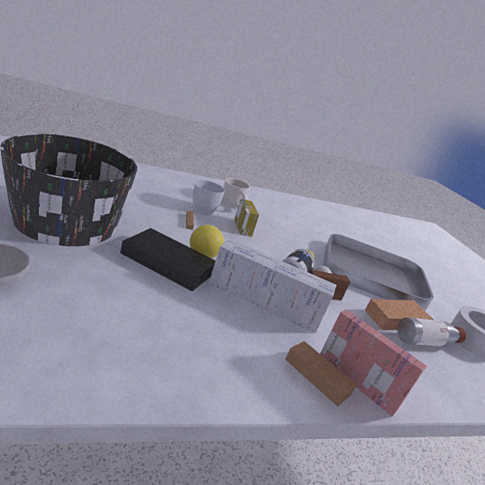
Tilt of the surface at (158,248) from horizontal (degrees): 0
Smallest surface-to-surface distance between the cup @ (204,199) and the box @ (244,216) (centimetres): 4
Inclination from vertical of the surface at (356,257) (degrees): 90
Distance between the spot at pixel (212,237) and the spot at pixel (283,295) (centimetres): 18
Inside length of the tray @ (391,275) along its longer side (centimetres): 23
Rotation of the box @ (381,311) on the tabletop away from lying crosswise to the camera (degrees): 19
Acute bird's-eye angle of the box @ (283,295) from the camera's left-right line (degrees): 20
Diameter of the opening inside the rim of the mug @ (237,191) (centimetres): 6
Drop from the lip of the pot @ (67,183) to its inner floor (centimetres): 13
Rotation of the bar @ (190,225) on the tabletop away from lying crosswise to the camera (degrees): 82
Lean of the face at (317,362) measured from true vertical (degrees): 90
